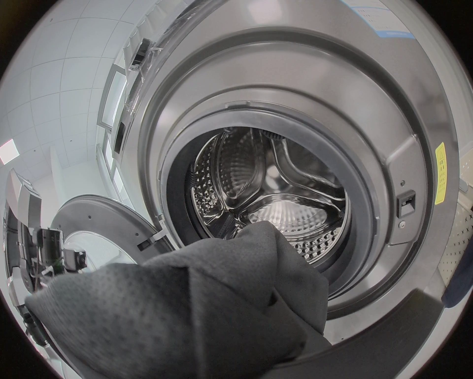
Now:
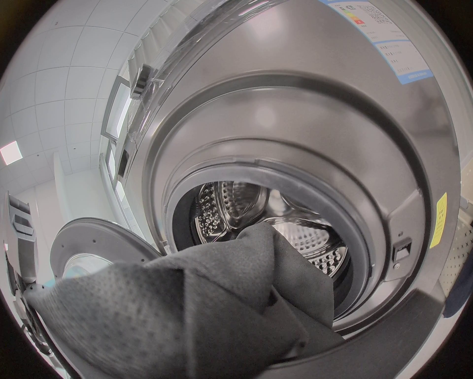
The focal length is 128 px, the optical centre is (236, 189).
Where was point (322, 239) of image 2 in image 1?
[320, 220]
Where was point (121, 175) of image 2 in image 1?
[117, 152]
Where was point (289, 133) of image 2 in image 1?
[283, 79]
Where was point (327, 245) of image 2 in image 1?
[325, 225]
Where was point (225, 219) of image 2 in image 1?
[222, 199]
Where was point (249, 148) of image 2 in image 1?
[244, 96]
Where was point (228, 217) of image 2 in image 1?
[225, 197]
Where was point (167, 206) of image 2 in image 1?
[162, 170]
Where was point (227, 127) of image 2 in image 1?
[222, 80]
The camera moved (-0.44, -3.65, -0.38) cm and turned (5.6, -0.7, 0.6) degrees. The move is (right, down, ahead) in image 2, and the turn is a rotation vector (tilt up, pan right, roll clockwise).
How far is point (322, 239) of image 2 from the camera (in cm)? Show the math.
Match in image 1: (320, 220)
Lens distortion: too large to triangulate
Depth ≈ 38.0 cm
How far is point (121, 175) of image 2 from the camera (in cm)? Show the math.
Match in image 1: (117, 152)
Lens distortion: too large to triangulate
Depth ≈ 27.9 cm
